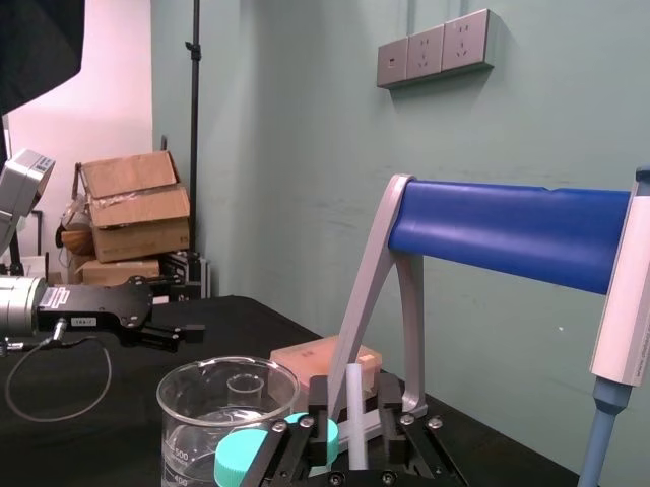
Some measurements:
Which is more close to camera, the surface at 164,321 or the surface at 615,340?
The surface at 615,340.
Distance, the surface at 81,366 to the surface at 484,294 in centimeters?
66.0 centimetres.
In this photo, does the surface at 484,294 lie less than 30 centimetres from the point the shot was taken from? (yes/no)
No.
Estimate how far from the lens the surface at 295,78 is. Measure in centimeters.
118.9 centimetres.
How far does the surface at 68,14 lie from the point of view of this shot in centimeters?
108.8 centimetres.
